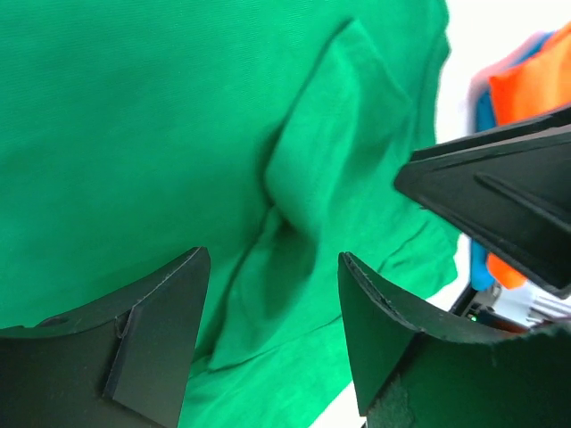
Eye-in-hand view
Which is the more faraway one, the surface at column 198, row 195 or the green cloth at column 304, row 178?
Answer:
The green cloth at column 304, row 178 sits farther back.
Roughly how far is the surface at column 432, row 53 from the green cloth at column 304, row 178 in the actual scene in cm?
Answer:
The distance is about 13.8 centimetres.
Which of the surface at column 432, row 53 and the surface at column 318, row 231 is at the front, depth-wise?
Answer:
The surface at column 318, row 231 is in front.
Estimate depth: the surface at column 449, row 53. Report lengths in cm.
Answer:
I'd estimate 24.4 centimetres.
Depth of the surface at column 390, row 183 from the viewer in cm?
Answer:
Somewhere near 23.4 centimetres.
